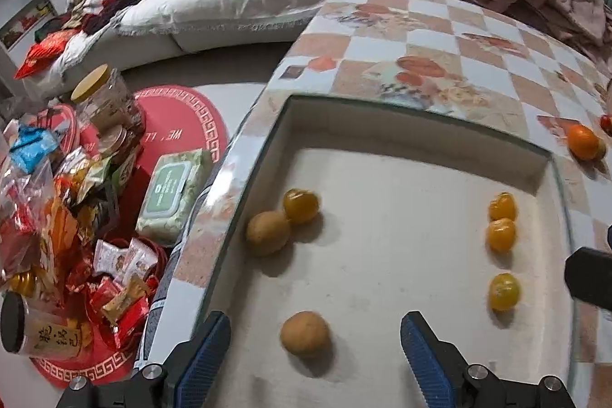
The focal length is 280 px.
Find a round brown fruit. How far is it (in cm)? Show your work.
Pixel: (304, 334)
Endpoints: (284, 348), (326, 322)
Span in pixels = sqrt((326 - 284)**2 + (348 - 322)**2) = 49 px
Physical span ~ 2.5 cm
Depth = focal length * physical span / span in pixels = 280 * 2.5 / 49 = 14.3 cm
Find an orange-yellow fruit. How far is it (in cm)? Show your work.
Pixel: (301, 205)
Endpoints: (282, 207), (320, 207)
Span in pixels = 320 - 282 = 38 px
Physical span ~ 2.3 cm
Depth = focal length * physical span / span in pixels = 280 * 2.3 / 38 = 16.9 cm
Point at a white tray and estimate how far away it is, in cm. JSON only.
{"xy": [403, 121], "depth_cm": 18.1}
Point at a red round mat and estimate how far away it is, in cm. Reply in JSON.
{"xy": [185, 130], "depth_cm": 50.7}
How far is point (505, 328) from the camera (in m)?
0.14
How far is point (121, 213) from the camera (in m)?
0.38
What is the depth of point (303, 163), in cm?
19.9
